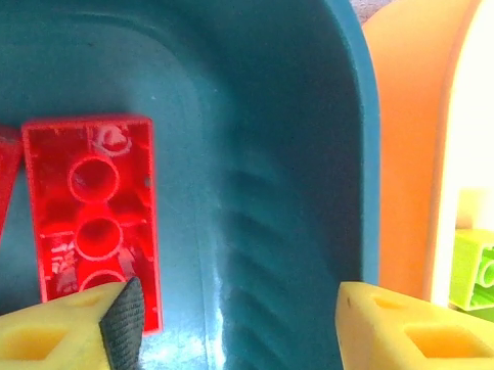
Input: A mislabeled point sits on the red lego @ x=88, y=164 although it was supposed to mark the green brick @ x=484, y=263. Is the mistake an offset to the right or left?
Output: Left
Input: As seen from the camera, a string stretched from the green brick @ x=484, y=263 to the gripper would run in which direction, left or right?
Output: Left
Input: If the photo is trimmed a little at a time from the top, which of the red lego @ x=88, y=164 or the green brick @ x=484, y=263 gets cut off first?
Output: The red lego
